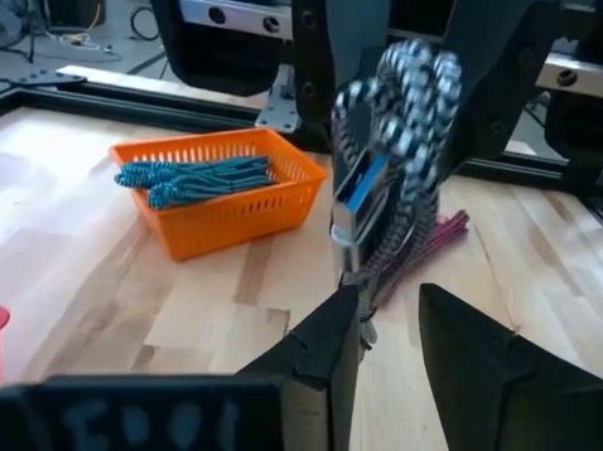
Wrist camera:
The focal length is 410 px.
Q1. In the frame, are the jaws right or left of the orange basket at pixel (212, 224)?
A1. Right

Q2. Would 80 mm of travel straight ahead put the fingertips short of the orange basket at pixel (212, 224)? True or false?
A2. True

